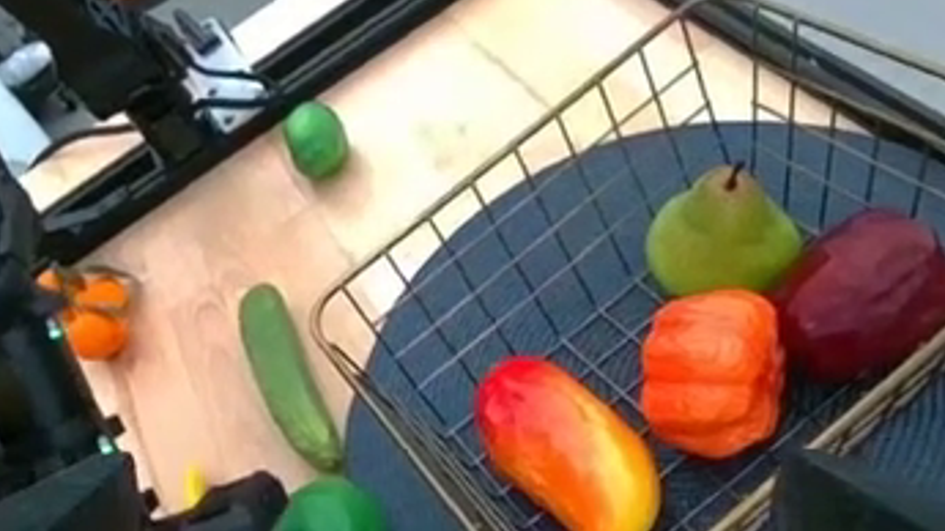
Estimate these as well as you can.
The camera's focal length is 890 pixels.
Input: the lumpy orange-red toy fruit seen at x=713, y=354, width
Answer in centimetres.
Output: 6.2 cm
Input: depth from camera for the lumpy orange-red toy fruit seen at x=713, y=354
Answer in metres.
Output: 0.397 m
